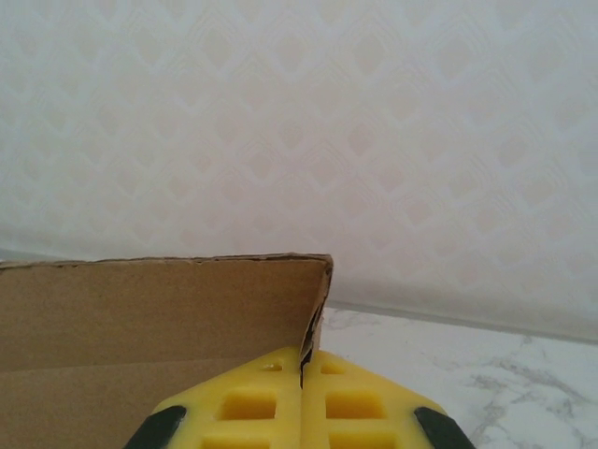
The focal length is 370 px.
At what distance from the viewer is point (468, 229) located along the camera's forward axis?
359 mm

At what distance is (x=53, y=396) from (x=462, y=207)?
1.100 ft

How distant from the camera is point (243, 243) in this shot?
43.0cm

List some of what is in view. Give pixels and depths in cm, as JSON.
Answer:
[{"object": "paper box", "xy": [140, 313], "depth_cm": 10.9}]

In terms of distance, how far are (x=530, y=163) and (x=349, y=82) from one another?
0.168m

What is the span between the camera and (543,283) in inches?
14.83

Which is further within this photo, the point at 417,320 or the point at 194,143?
the point at 417,320

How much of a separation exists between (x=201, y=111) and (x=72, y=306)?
274 millimetres

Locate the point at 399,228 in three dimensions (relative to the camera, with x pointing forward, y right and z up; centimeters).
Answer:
(37.5, 10.3, -0.1)

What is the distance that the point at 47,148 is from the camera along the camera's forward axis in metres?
0.411

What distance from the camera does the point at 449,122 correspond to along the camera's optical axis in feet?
1.002

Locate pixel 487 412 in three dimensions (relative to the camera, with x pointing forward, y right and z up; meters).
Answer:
(0.316, 0.164, -0.161)

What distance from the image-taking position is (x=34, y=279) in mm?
102

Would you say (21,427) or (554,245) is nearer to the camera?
(21,427)

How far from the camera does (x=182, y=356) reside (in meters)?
0.118

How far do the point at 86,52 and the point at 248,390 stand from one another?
0.378 metres

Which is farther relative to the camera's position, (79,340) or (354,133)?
(354,133)

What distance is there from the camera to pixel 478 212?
13.67 inches
